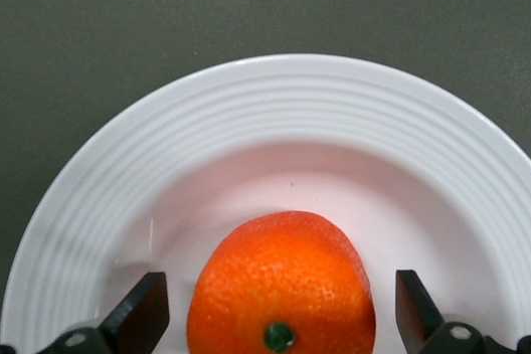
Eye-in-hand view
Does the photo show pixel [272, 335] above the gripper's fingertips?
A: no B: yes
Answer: A: no
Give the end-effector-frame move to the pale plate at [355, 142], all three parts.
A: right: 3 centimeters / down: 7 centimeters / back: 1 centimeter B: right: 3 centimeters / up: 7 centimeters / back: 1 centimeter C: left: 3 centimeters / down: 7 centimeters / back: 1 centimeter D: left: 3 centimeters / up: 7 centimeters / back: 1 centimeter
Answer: B: right: 3 centimeters / up: 7 centimeters / back: 1 centimeter
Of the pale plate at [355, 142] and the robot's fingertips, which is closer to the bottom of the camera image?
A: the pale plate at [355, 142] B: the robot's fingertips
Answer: B: the robot's fingertips
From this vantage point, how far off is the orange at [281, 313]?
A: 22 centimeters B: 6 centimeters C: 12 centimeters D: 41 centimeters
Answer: C: 12 centimeters
